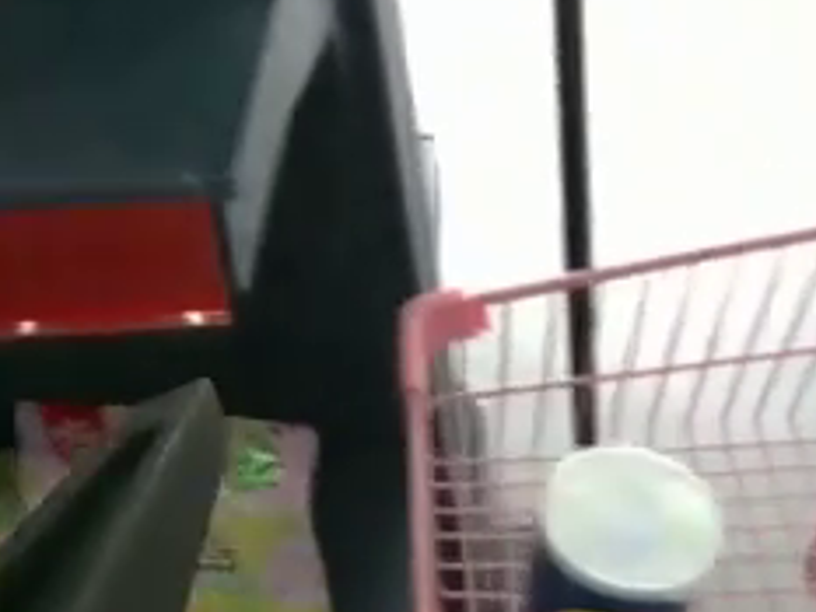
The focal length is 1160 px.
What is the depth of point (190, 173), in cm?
37.5
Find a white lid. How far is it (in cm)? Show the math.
Pixel: (632, 515)
Endpoints: (543, 493), (719, 552)
Size in the image = sqrt((719 - 543)^2 + (552 - 493)^2) = 186 px
Physical size: about 6.8 cm
Depth = focal length * physical size / size in the image = 1160 * 6.8 / 186 = 42.4 cm
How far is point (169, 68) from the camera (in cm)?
42.6
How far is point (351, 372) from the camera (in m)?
0.829
